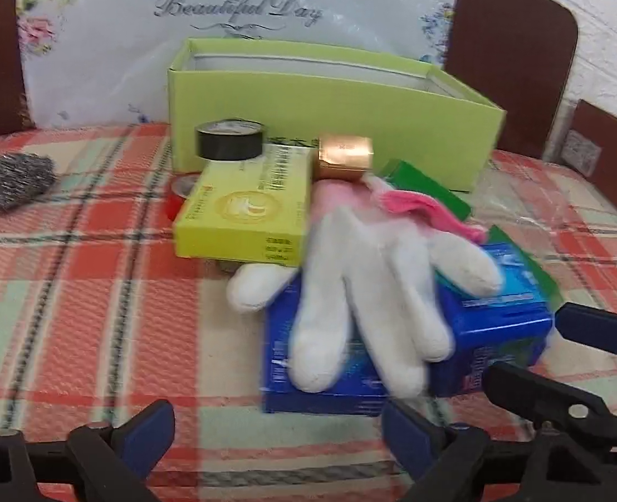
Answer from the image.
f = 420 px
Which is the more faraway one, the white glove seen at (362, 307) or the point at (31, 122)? The point at (31, 122) lies farther out.
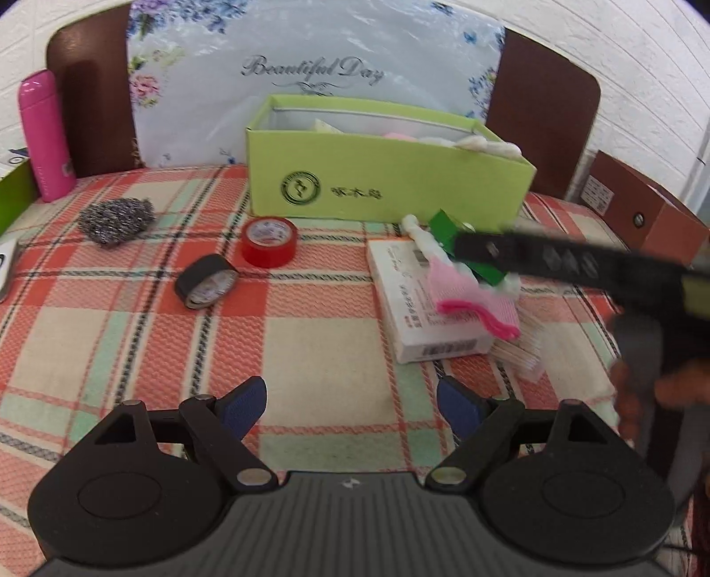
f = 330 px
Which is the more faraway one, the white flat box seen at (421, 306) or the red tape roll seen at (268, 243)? The red tape roll lies farther out.
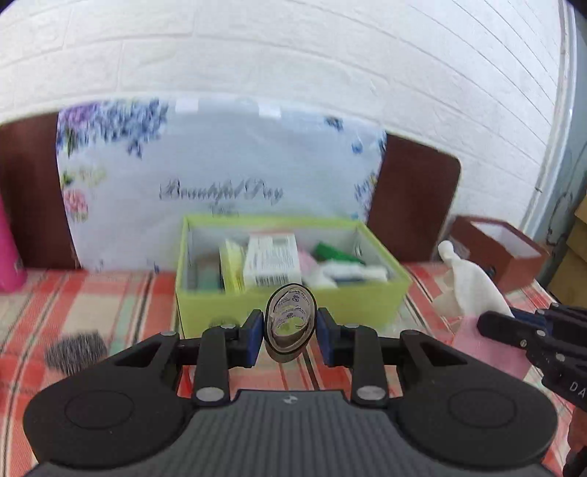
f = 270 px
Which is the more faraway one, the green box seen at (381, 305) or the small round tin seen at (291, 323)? The green box lies farther out.
